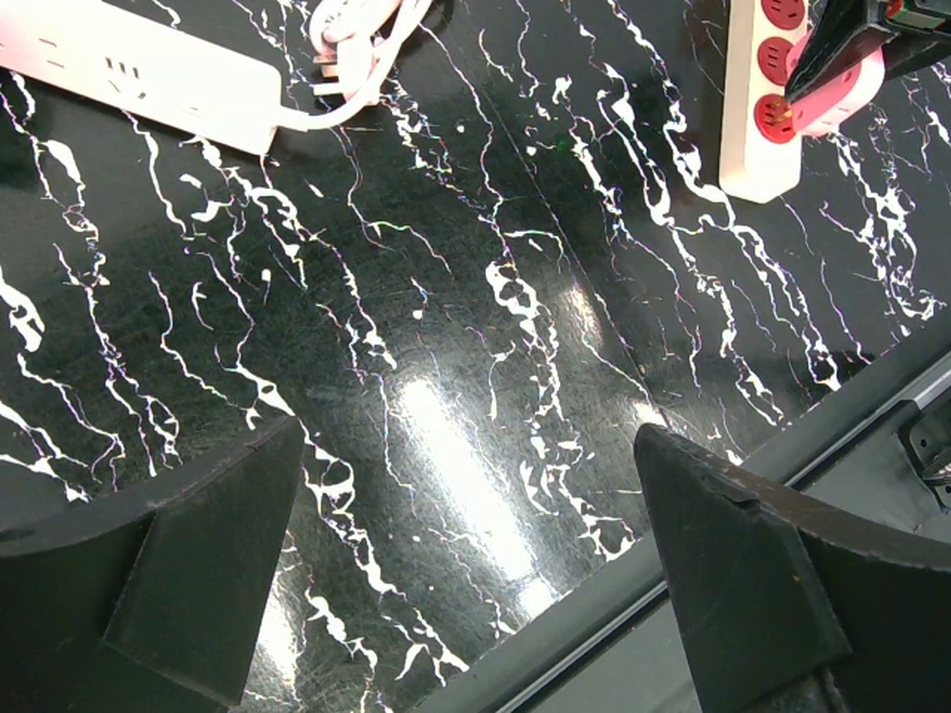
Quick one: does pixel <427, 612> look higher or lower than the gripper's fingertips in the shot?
Pixel <427, 612> is lower in the shot.
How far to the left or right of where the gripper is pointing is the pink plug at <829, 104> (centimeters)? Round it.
22 centimeters to the right to line up with the pink plug at <829, 104>.
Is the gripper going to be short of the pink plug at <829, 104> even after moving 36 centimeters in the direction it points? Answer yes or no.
no
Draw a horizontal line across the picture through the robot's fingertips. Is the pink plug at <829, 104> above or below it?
The pink plug at <829, 104> appears above the robot's fingertips in the picture.
